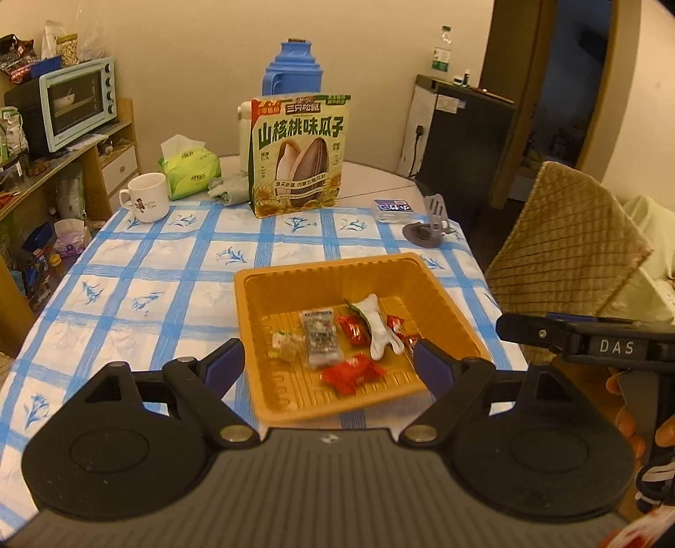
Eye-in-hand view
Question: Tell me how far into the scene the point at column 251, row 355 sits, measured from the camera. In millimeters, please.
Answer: 305

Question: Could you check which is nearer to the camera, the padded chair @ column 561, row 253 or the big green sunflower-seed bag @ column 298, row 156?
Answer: big green sunflower-seed bag

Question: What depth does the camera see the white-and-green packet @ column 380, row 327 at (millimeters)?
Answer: 404

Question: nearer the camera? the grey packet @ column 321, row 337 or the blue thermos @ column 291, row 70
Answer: grey packet

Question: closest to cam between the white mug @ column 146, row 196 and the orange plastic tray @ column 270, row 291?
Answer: orange plastic tray

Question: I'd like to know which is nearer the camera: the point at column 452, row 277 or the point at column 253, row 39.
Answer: point at column 452, row 277

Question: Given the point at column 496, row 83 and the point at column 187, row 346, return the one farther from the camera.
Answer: point at column 496, row 83

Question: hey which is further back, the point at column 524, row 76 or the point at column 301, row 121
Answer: point at column 524, row 76

